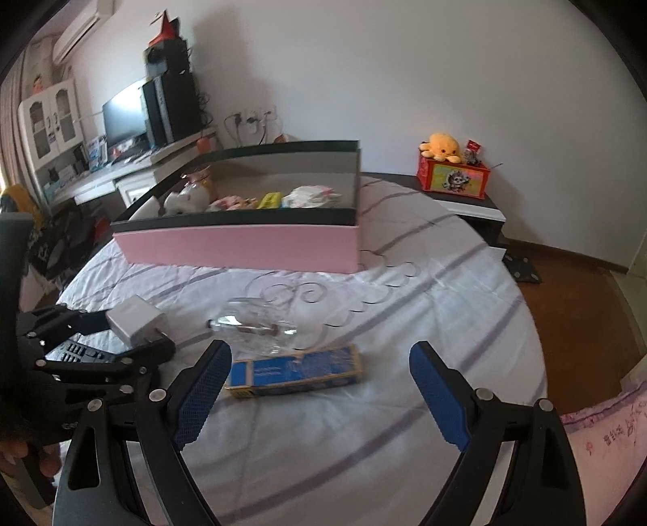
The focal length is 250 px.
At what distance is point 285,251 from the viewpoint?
199 mm

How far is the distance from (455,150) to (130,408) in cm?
119.1

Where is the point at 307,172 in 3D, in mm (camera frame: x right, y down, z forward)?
(-16, -167, 372)

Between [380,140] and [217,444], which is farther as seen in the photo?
[380,140]

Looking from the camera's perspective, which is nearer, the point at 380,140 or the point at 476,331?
the point at 476,331

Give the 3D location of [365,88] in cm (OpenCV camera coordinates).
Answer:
(21.9, -88.0, 90.1)

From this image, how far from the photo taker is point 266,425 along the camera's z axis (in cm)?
11.9

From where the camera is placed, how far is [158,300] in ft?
0.641

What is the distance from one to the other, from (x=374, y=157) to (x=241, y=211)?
115.6 cm

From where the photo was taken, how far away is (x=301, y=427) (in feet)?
0.385

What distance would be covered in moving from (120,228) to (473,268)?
366 mm

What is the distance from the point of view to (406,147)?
1067mm

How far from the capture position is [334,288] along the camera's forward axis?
193mm

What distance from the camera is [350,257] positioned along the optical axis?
7.63 inches

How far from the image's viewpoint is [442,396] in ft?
0.250

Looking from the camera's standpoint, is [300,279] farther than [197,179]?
No

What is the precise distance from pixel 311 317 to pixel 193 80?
55.37 inches

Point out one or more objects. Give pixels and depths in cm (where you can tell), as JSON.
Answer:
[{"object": "orange plush", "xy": [442, 146], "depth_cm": 86.0}, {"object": "pink storage box", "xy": [243, 243], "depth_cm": 20.0}, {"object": "monitor", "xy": [125, 109]}, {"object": "white striped cover", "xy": [404, 304], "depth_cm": 17.4}, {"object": "clear glass bottle", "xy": [259, 328]}, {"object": "pink pillow", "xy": [607, 437]}]
